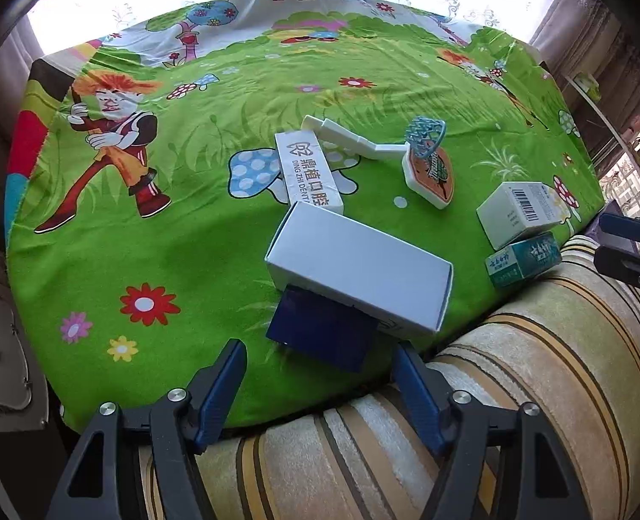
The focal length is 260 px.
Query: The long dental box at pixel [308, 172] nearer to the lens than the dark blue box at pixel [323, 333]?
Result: Nope.
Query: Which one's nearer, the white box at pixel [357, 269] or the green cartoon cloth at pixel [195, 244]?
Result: The white box.
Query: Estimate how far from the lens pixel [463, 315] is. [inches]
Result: 6.0 in.
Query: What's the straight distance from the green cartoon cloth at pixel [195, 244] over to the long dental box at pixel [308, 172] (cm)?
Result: 8.4 cm.
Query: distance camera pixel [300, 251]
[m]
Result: 0.113 m.
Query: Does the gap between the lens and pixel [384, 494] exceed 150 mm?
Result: Nope.
